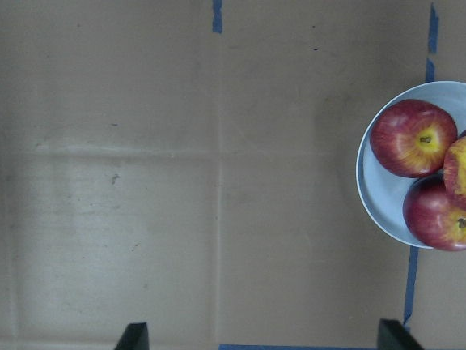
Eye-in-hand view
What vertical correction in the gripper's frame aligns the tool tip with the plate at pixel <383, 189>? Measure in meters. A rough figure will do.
Up: 0.04 m
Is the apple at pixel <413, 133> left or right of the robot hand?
Right
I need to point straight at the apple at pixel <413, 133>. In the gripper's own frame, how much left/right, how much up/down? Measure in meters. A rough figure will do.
Right: 0.16 m, up: 0.10 m
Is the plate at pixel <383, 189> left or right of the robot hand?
Right
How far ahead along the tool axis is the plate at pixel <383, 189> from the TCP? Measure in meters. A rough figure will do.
0.27 m
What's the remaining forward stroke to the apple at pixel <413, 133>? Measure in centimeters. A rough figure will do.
21 cm
